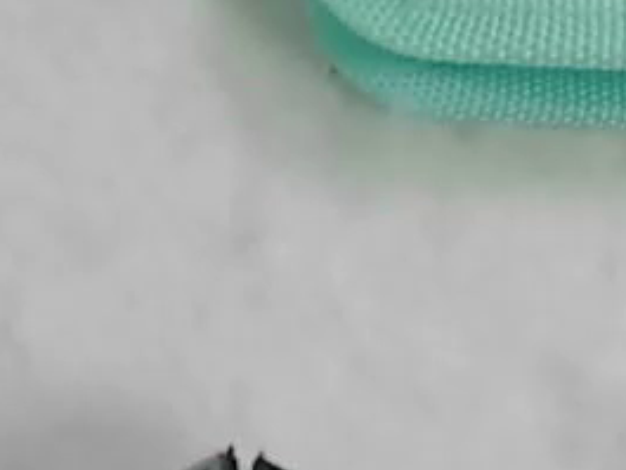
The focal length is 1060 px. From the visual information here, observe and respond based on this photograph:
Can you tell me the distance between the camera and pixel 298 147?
18.4 centimetres

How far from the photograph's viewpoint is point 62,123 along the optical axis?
185 mm

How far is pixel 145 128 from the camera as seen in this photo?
185mm

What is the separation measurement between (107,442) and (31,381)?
16mm

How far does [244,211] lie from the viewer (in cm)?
18.1

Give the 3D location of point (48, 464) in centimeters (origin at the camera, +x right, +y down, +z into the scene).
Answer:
(-4.4, 3.8, 17.4)

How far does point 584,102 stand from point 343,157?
4.2cm

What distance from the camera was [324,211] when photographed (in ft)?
0.60

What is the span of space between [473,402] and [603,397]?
22mm

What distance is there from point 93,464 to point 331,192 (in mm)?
61

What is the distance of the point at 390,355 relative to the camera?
177 millimetres

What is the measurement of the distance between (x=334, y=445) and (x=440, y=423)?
1.9cm

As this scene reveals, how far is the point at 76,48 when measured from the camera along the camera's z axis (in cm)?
18.8

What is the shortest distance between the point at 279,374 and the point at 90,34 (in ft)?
0.22

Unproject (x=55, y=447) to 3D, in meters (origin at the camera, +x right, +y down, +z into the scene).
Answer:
(-0.042, 0.035, 0.173)

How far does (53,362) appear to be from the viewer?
0.18 meters

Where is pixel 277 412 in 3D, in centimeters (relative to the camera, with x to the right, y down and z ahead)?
(-0.6, 2.9, 17.5)

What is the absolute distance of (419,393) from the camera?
0.18 meters
